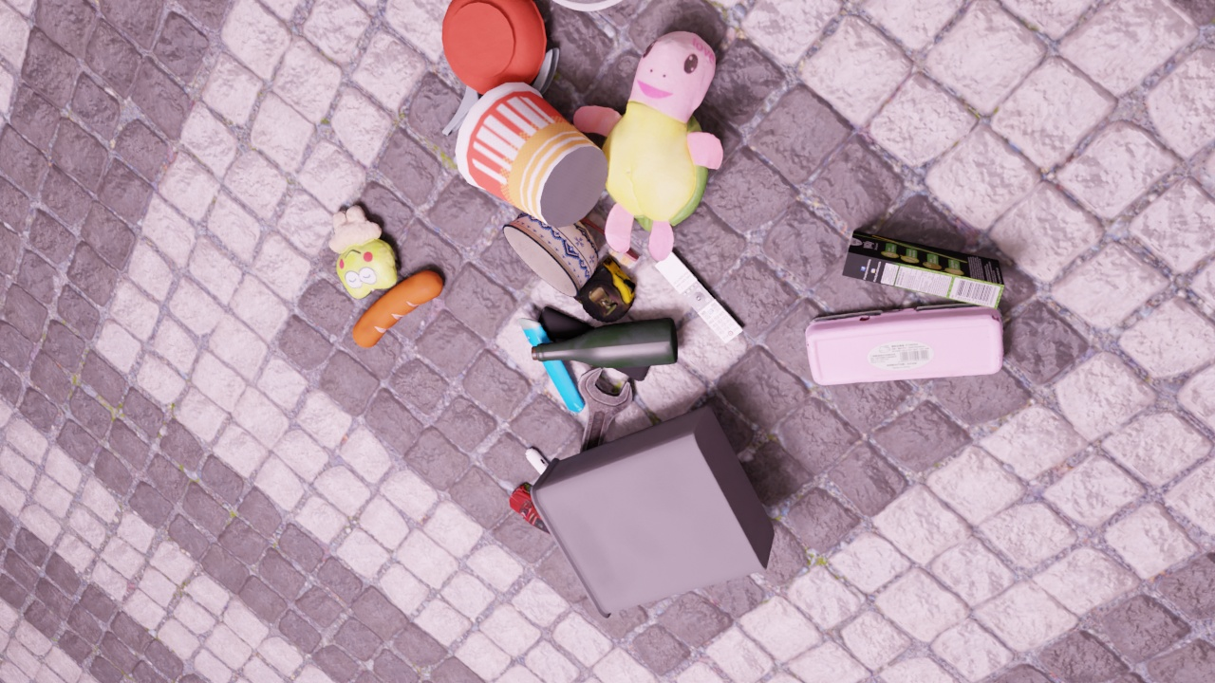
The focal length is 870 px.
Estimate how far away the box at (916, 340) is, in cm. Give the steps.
Edges: (805, 350), (1003, 336)
Physical span across the view: about 21.4 cm
Span in pixels = sqrt((1003 - 805)^2 + (350 - 336)^2) = 198 px
Depth = focal length * physical span / span in pixels = 870 * 21.4 / 198 = 94.0 cm
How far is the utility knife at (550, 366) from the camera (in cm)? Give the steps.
Edges: (526, 318), (580, 412)
Physical span across the view: about 13.6 cm
Span in pixels = sqrt((580 - 526)^2 + (412 - 318)^2) = 108 px
Depth = focal length * physical span / span in pixels = 870 * 13.6 / 108 = 109.6 cm
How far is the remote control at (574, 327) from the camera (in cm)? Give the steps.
Edges: (536, 315), (648, 371)
Physical span across the view: about 15.4 cm
Span in pixels = sqrt((648 - 536)^2 + (371 - 315)^2) = 125 px
Depth = focal length * physical span / span in pixels = 870 * 15.4 / 125 = 107.2 cm
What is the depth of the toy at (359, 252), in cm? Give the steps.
Edges: (350, 205), (382, 291)
Physical span across the view: about 11.7 cm
Span in pixels = sqrt((382 - 350)^2 + (291 - 205)^2) = 92 px
Depth = focal length * physical span / span in pixels = 870 * 11.7 / 92 = 110.6 cm
